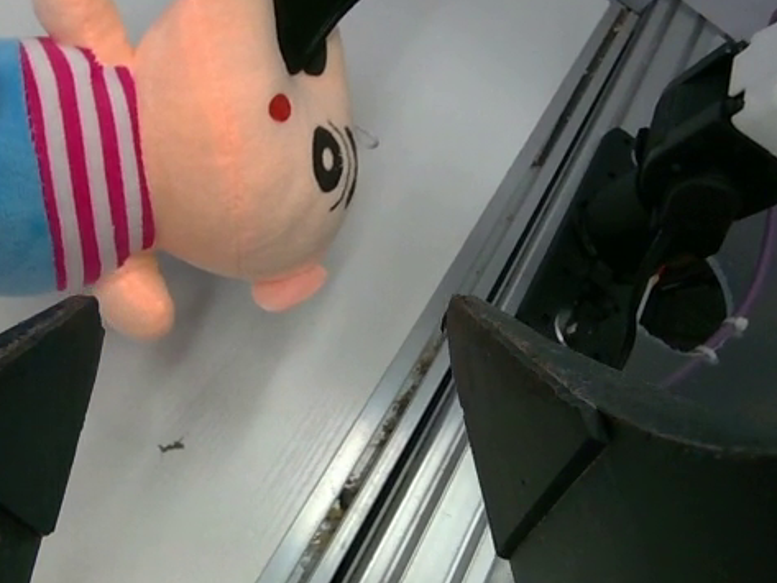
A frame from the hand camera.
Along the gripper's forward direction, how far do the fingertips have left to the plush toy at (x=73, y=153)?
6.6 centimetres
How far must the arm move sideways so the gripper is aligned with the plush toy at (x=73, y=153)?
left by 6.5 centimetres
